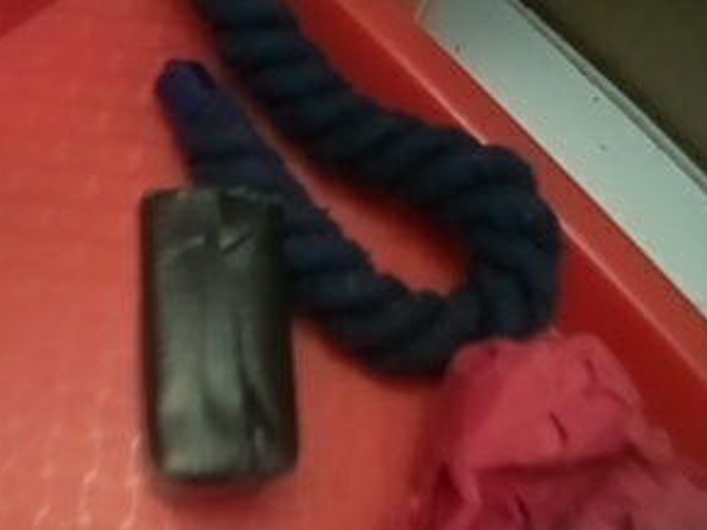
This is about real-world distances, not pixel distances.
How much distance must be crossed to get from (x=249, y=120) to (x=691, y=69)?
102mm

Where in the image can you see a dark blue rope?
(329, 117)

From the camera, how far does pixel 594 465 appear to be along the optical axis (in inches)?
5.35

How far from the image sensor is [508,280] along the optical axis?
0.165 metres

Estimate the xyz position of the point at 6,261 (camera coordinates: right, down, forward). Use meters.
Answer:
(-0.072, -0.002, 0.162)

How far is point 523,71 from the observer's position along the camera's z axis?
21.4 cm

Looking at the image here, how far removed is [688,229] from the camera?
206 mm

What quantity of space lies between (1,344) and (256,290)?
0.059 meters

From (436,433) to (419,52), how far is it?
0.268 feet

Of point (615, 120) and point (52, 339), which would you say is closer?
point (52, 339)

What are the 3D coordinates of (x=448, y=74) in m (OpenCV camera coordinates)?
(0.020, -0.040, 0.180)

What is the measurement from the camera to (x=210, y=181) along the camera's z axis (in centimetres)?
16.8

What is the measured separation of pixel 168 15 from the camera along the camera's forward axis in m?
0.191

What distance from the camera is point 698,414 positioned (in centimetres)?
16.9

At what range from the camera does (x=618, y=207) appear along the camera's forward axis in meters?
0.205

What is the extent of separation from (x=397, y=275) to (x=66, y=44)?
0.092 meters
